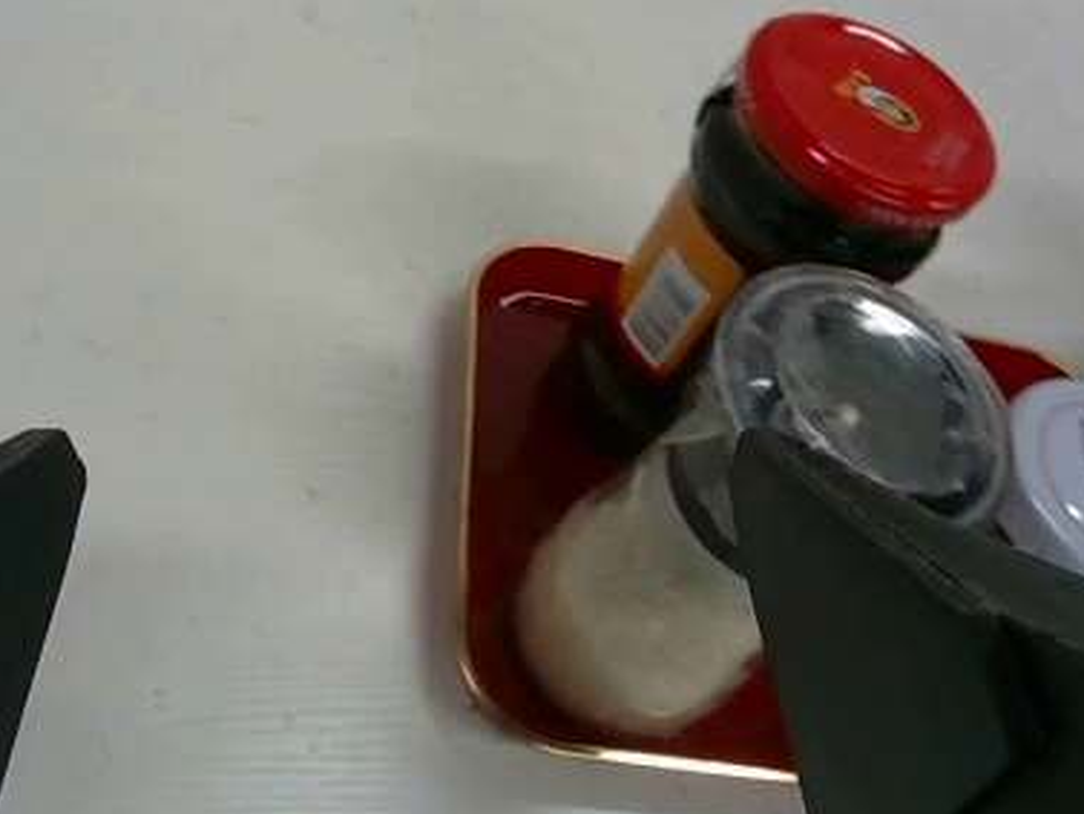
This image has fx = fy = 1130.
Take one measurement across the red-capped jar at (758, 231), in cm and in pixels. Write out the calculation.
True size ≈ 13.7 cm
Endpoints: (587, 413), (925, 56)
Size in pixels = sqrt((925 - 587)^2 + (413 - 56)^2) = 492 px
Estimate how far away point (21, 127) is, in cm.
36.9
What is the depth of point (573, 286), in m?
0.377
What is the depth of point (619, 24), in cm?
49.0
